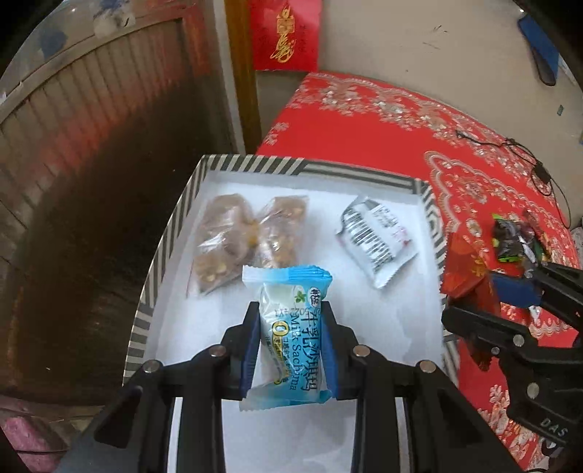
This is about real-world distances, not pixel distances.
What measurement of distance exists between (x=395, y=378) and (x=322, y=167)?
0.570 ft

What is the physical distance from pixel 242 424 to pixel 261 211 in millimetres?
155

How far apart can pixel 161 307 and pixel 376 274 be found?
0.17m

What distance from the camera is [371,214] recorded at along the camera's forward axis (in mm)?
174

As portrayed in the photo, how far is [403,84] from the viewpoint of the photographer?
0.41m

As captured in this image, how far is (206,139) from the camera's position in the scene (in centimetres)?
46.5

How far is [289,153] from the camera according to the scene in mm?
246

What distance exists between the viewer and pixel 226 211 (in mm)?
151

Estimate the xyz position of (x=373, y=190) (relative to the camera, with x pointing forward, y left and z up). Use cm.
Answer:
(19.8, -8.1, 5.8)

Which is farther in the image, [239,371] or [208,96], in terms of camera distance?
[208,96]

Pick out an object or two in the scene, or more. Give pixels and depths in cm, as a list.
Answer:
- blue sachima packet [288, 327]: 10.0 cm
- striped box [164, 262]: 15.1 cm

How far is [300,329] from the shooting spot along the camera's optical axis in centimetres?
10.0

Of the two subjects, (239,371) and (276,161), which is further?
(276,161)

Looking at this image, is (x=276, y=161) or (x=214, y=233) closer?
(x=214, y=233)

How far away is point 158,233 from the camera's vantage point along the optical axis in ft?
1.21

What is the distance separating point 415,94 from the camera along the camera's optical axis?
39.4 centimetres

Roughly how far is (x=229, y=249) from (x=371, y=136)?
0.26 meters

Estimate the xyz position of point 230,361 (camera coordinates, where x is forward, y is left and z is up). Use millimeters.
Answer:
(74, 21, -41)
